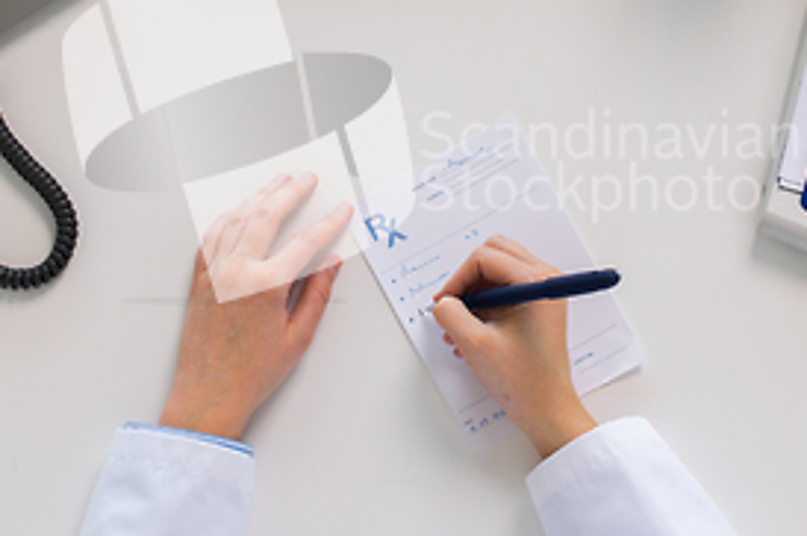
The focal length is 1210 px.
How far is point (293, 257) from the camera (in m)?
0.758
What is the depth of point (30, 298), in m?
0.762
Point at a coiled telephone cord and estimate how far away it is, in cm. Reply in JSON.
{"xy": [1, 148], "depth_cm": 76.1}
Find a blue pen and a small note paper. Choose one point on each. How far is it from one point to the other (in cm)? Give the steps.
Blue pen: pixel (543, 290), depth ~ 71.6 cm
Small note paper: pixel (460, 228), depth ~ 77.0 cm
Difference in the image plane ~ 5.7 cm
Depth difference = 77.0 - 71.6 = 5.4 cm
Straight-line distance = sqrt(difference in the image plane**2 + depth difference**2) = sqrt(5.7**2 + 5.4**2) = 7.9 cm
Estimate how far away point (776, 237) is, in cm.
77.0
